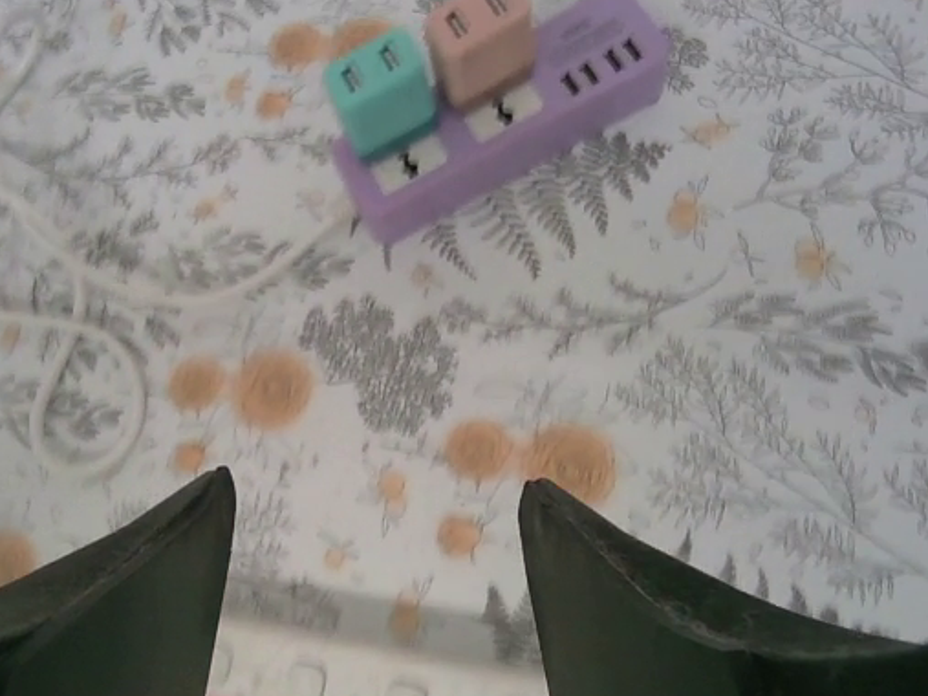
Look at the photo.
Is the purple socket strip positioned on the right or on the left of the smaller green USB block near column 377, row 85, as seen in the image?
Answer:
Right.
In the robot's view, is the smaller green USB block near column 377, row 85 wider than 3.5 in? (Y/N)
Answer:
N.
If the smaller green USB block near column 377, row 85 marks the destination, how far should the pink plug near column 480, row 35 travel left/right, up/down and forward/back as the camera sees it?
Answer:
Left by 1.6 in / down by 0.7 in / forward by 0.2 in.
